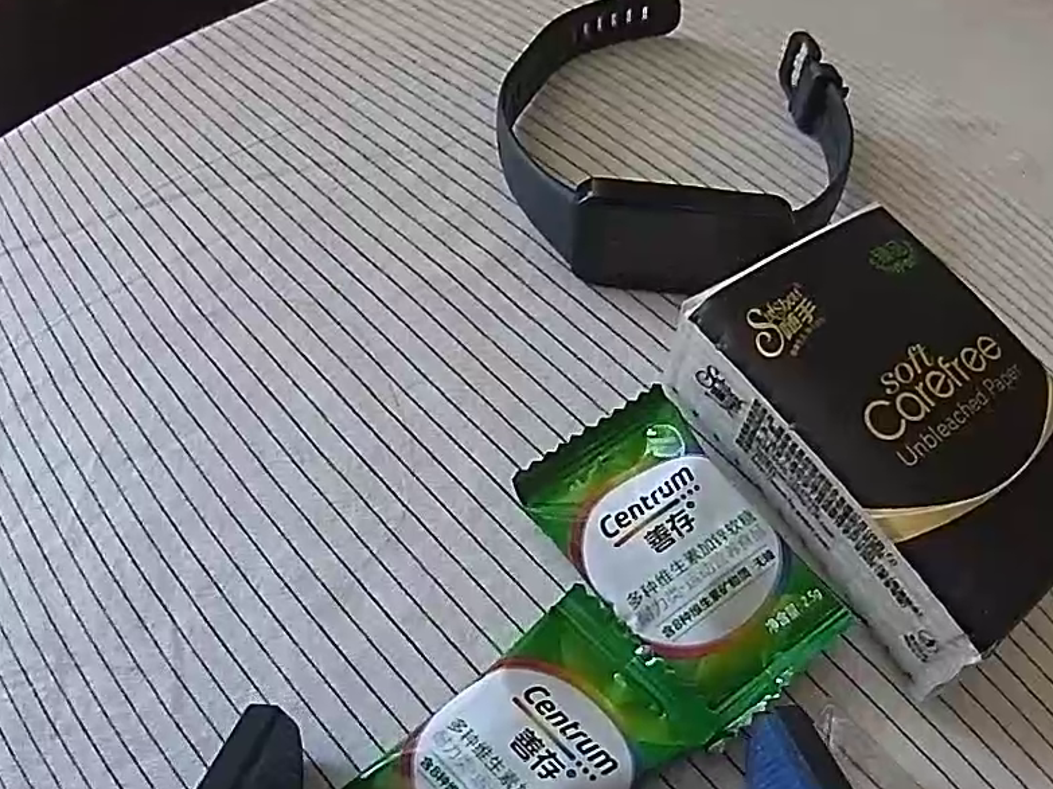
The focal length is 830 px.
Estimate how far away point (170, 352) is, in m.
0.16
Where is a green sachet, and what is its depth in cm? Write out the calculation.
Position in the image: (663, 535)
Edge pixels: (581, 435), (789, 679)
Size in the image = √((789 − 581)² + (679 − 435)²) = 321 px
True size ≈ 5.3 cm
Depth = focal length × true size ÷ size in the image = 830 × 5.3 ÷ 321 = 13.7 cm
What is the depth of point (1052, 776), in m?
0.12
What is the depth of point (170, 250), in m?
0.17
